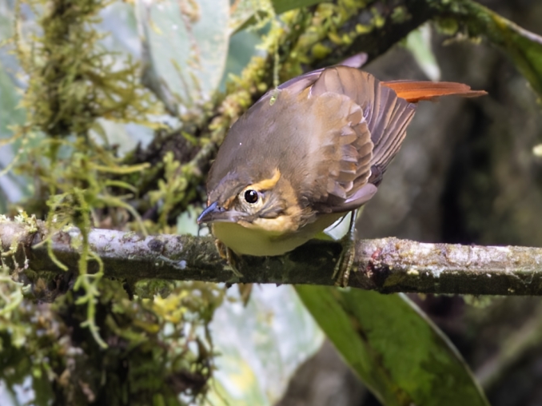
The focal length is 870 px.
Operator: the bird at <310, 158>, width
Robot: 2.7 inches.
Operator: How far away from the viewer does the bird at <310, 158> sit?
Robot: 12.8 inches.
